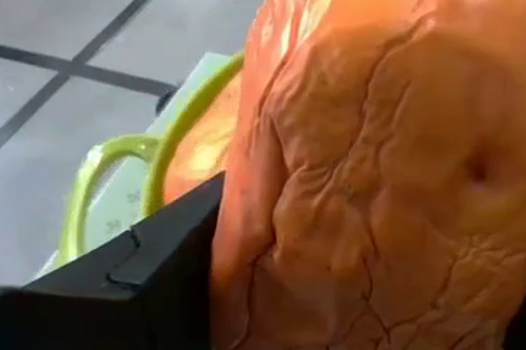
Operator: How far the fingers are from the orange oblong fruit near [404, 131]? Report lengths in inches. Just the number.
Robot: 1.9
